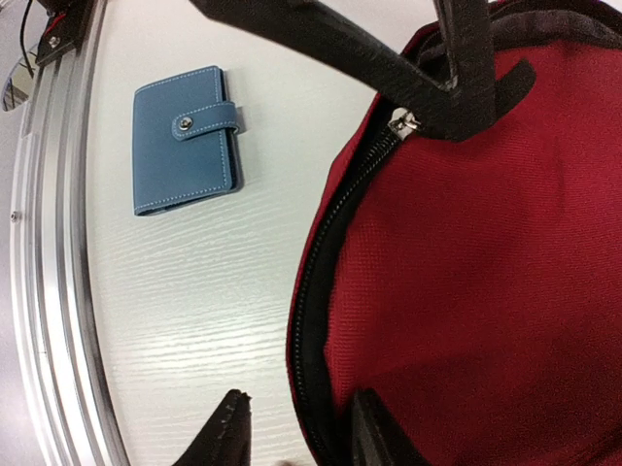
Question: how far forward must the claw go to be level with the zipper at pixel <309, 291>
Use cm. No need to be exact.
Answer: Approx. 2 centimetres.

